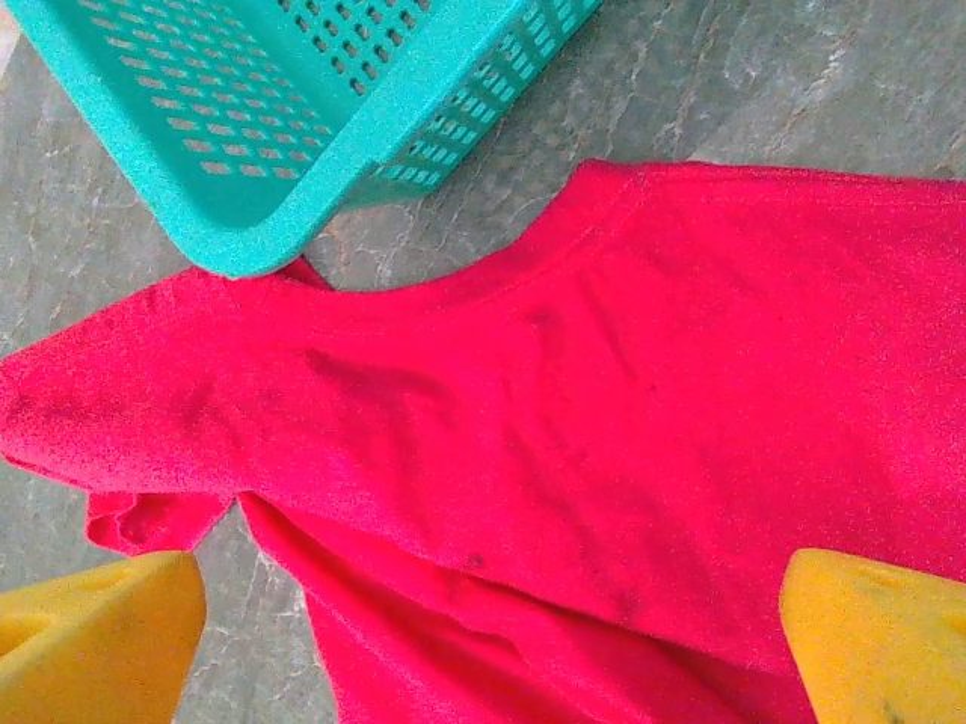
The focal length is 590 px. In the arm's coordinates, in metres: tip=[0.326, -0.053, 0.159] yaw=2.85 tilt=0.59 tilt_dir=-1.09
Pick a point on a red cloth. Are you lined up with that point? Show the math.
Red cloth: pixel (538, 474)
Going straight down, the gripper lands at: (642, 442)
Error right in the image: about -0.037 m
Error up in the image: about -0.013 m
Image right, in the arm's axes = (cos(yaw), sin(yaw)) = (cos(2.85), sin(2.85)) = (-0.958, 0.287)
Image up, in the arm's axes = (-sin(yaw), cos(yaw)) = (-0.287, -0.958)
Move = error right * image right + error up * image up = -0.037 * (-0.958, 0.287) + (-0.013) * (-0.287, -0.958) = (0.039, 0.002) m
Target = tip + move = (0.326, -0.053) + (0.039, 0.002) = (0.365, -0.051) m
Distance to move = sqrt(0.039^2 + 0.002^2) = 0.039 m
Lined up (within 0.02 m)? 0.039 >= 0.02, so no
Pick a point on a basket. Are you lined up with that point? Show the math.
Basket: pixel (257, 116)
Going straight down, the gripper lands at: (642, 442)
Error right in the image: about -0.140 m
Error up in the image: about 0.123 m
Image right, in the arm's axes = (cos(yaw), sin(yaw)) = (cos(2.85), sin(2.85)) = (-0.958, 0.287)
Image up, in the arm's axes = (-sin(yaw), cos(yaw)) = (-0.287, -0.958)
Move = error right * image right + error up * image up = -0.140 * (-0.958, 0.287) + 0.123 * (-0.287, -0.958) = (0.099, -0.158) m
Target = tip + move = (0.326, -0.053) + (0.099, -0.158) = (0.425, -0.211) m
Distance to move = sqrt(0.099^2 + (-0.158)^2) = 0.186 m
Lined up (within 0.02 m)? 0.186 >= 0.02, so no
